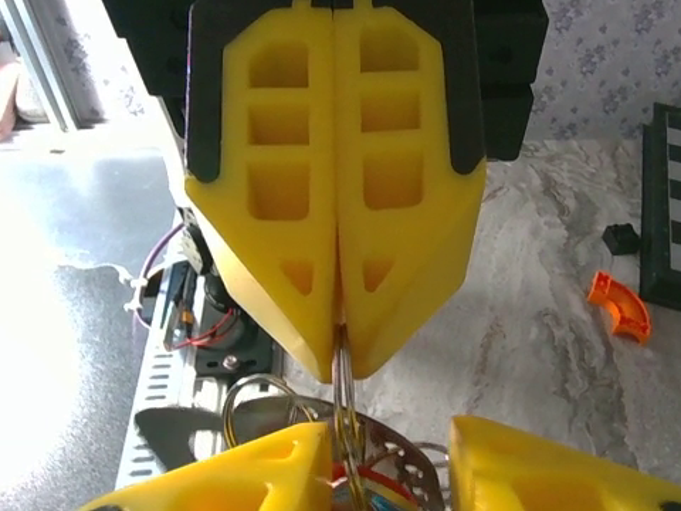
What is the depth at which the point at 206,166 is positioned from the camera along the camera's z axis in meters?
0.094

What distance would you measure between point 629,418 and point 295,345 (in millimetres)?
500

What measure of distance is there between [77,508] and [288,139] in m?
0.458

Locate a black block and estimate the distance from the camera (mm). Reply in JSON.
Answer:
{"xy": [619, 237], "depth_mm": 623}

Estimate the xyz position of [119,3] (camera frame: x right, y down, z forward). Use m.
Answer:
(-0.048, -0.055, 0.121)

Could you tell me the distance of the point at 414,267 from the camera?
89 mm

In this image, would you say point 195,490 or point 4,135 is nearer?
point 195,490

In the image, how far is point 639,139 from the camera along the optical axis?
77.9 centimetres

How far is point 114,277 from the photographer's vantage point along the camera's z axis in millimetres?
605

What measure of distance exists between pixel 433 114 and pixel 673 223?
62.8 cm

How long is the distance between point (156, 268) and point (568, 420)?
444mm

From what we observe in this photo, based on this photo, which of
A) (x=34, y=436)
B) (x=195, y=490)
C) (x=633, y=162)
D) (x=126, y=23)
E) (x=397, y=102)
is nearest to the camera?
(x=195, y=490)

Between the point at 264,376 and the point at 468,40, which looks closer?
the point at 468,40

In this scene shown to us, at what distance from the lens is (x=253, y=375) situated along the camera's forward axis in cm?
52.5

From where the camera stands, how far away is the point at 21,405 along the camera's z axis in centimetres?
51.1

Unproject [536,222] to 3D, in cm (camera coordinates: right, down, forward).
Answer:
(24.1, -4.1, 66.2)

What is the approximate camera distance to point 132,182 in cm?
70.6

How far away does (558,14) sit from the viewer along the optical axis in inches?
27.40

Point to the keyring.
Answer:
(345,383)
